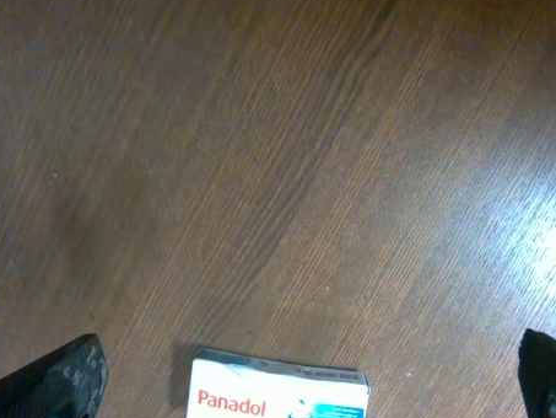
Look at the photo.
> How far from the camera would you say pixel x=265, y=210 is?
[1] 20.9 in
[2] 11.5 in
2
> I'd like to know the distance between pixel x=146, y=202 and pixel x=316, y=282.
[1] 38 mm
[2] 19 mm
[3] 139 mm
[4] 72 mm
3
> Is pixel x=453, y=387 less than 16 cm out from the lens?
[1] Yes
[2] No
2
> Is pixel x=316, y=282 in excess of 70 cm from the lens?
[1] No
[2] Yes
1
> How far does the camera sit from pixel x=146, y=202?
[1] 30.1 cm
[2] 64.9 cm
1
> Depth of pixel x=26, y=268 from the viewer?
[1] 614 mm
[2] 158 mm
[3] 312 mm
3
